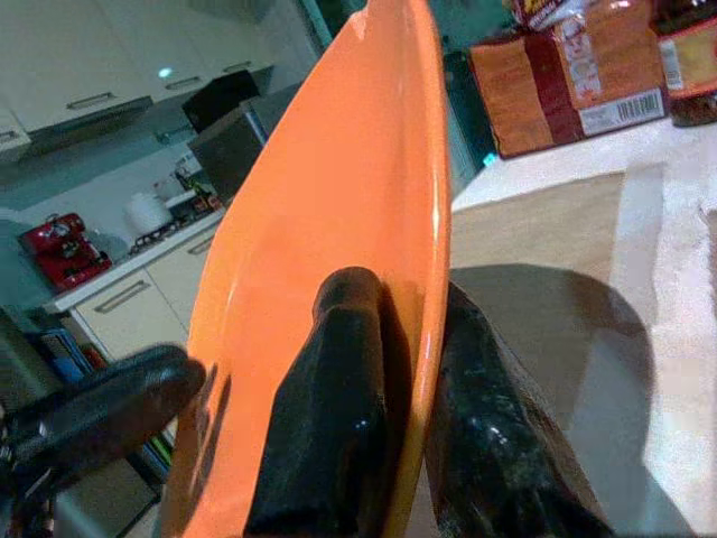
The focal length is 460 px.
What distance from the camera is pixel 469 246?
32.3 cm

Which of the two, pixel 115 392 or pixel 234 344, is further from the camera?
pixel 234 344

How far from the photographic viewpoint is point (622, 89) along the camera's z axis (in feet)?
1.282

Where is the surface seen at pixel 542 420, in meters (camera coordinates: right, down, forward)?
(0.024, 0.021, 0.060)

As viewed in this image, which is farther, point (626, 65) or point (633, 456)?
point (626, 65)

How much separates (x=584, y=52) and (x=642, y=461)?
0.375 m

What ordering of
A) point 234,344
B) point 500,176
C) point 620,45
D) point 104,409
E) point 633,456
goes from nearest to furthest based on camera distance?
point 633,456 → point 104,409 → point 234,344 → point 620,45 → point 500,176

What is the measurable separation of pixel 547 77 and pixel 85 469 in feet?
1.476

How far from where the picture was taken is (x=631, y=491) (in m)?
0.121

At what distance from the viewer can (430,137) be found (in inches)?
2.92

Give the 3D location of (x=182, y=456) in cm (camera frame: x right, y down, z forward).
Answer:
(-8.3, 9.1, 21.3)

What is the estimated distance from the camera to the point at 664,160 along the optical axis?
1.029ft

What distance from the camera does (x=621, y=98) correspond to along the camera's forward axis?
39.5 centimetres

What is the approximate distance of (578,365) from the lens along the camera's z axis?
0.554ft

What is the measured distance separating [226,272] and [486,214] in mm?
210

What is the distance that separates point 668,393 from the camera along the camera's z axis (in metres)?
0.141

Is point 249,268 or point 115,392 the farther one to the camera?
point 249,268

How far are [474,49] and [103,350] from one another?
1.414m

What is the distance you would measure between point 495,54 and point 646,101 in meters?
0.141

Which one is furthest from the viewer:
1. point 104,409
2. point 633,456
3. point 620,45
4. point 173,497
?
point 620,45

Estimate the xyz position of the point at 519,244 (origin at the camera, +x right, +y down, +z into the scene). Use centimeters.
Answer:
(10.2, -1.2, 28.7)

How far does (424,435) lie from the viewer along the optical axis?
2.51 inches

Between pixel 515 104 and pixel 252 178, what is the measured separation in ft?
1.034
